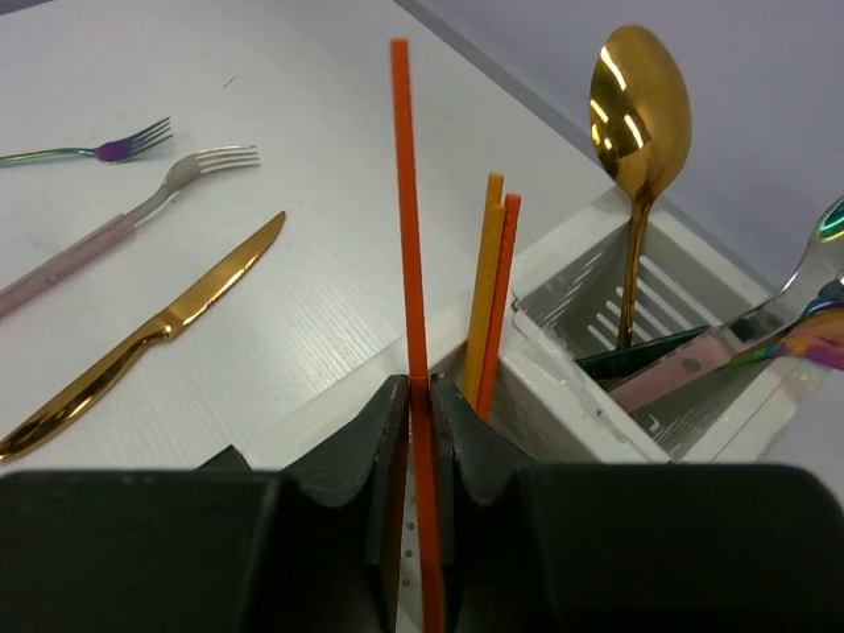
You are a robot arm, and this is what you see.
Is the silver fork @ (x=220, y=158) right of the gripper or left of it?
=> Left.
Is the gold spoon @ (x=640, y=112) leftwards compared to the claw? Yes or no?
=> No.
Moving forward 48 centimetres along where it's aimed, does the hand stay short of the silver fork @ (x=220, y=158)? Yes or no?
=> No.
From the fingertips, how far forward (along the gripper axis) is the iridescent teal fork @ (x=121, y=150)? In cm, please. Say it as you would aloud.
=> Twenty-six centimetres.
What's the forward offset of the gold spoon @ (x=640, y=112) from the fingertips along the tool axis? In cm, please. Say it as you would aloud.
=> Eleven centimetres.
